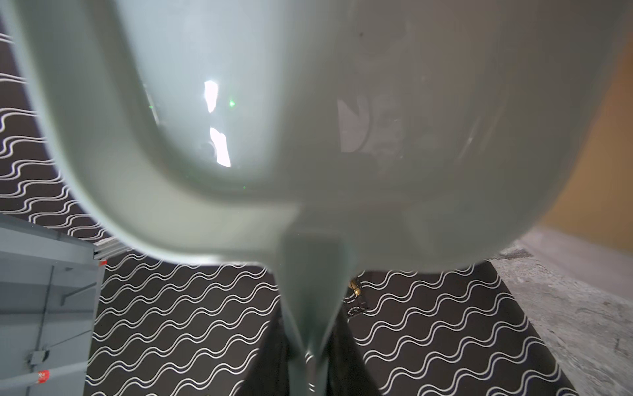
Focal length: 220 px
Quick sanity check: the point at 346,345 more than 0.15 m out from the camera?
no
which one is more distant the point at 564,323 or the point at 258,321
point at 258,321
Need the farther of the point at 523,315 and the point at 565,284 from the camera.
point at 523,315
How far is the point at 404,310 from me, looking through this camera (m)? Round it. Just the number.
0.50
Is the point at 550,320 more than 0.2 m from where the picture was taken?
yes
